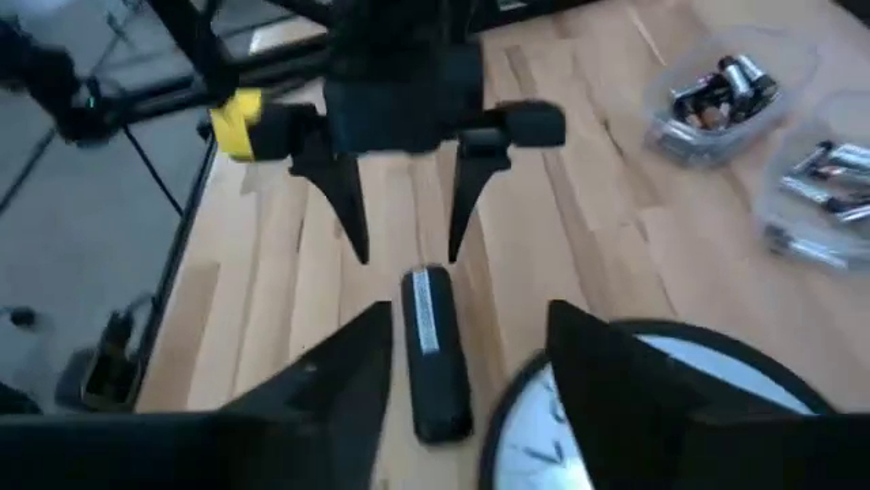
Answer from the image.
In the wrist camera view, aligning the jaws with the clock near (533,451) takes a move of 4.9cm right and 14.8cm down.
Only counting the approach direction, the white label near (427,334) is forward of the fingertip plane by 18.7cm.
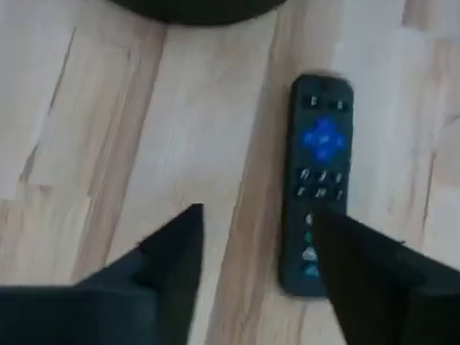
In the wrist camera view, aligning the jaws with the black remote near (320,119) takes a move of 5.0cm right and 0.8cm up.
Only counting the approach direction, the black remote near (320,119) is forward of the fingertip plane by 12.4cm.
